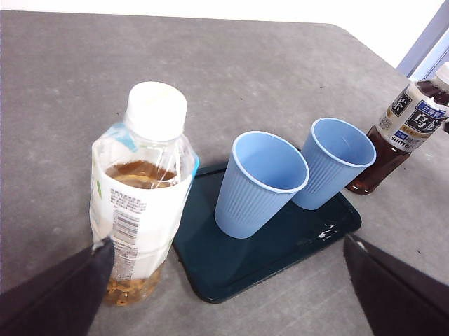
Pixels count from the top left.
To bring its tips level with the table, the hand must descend 8.3 inches.
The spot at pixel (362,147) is 4.1 inches above the table.
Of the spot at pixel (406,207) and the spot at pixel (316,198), the spot at pixel (406,207) is lower.
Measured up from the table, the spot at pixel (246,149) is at 3.6 inches.
